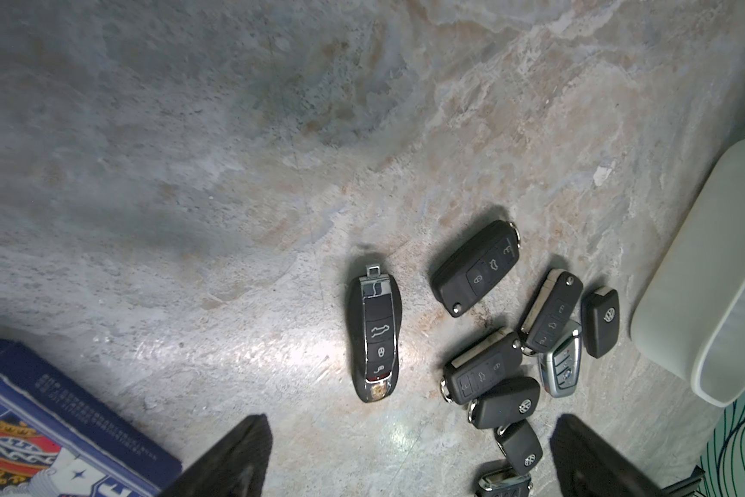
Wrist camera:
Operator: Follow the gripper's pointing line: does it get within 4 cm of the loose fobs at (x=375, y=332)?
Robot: yes
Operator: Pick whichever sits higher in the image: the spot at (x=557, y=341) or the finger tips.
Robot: the spot at (x=557, y=341)
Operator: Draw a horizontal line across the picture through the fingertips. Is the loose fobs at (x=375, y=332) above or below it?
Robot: above
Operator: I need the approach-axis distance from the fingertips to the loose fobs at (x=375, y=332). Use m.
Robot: around 0.061 m
